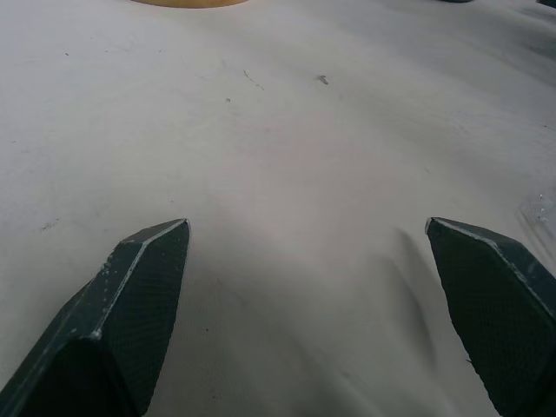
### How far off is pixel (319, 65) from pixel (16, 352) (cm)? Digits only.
17.3

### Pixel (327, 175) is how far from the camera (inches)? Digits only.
5.2

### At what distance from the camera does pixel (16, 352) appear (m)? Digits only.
0.081

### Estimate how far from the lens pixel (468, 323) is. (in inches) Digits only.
3.1

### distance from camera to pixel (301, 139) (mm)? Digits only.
142

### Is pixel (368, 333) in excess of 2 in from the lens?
yes

